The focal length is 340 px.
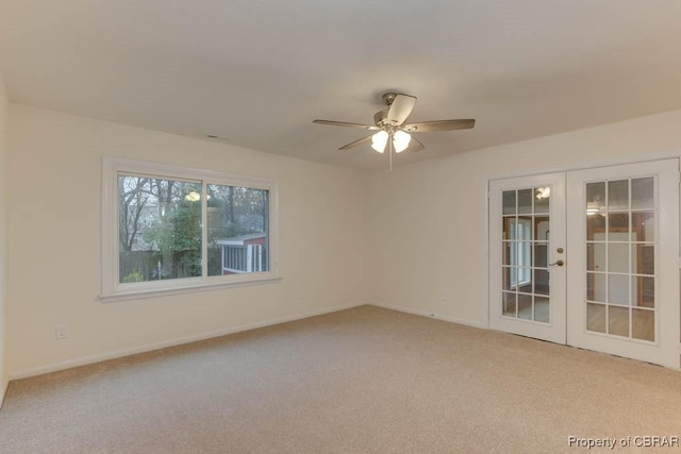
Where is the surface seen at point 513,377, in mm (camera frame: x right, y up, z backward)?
(1476, -1290, -2904)

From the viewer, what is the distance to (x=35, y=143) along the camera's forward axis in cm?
301

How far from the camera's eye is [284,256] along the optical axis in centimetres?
484

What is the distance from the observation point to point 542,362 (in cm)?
325

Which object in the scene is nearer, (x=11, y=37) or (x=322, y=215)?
(x=11, y=37)

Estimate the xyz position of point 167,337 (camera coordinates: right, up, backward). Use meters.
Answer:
(-1.90, -1.22, -3.74)

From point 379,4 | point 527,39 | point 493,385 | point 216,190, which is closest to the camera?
point 379,4

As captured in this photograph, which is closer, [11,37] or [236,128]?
[11,37]

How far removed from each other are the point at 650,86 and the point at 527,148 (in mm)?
1460

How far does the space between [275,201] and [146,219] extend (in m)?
1.61

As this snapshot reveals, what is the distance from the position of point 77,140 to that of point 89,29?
1727 mm

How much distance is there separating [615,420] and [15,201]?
489cm

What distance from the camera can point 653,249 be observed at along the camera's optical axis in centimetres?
325

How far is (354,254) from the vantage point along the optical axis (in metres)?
5.81

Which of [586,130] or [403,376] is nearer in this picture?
[403,376]

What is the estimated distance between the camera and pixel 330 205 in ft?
17.8

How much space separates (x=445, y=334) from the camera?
414cm

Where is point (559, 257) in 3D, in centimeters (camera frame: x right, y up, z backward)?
(246, -35, -383)

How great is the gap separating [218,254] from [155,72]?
7.76ft

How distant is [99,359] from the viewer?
10.8 feet

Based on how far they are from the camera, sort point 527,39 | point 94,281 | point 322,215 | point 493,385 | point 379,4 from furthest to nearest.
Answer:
point 322,215
point 94,281
point 493,385
point 527,39
point 379,4

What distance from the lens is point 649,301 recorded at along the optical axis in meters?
3.27

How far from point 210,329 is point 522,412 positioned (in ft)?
10.8
